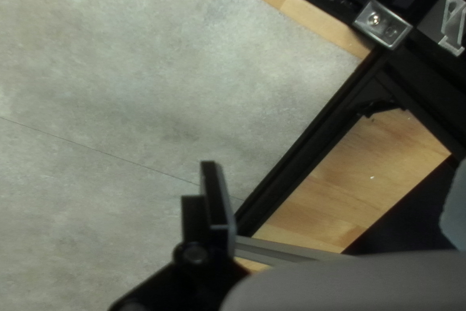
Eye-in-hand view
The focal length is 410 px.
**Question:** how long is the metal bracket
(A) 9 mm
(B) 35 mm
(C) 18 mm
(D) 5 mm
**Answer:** (B)

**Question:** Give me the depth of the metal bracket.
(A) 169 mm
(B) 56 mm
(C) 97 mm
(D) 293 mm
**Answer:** (D)

